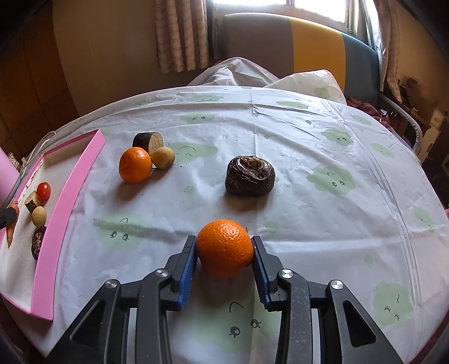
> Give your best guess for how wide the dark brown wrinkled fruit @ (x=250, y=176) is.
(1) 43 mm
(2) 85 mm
(1)
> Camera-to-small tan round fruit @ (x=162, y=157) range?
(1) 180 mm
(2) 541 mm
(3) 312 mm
(1)
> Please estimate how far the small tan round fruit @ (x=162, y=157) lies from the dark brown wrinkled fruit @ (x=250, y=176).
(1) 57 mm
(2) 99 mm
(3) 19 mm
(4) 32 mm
(2)
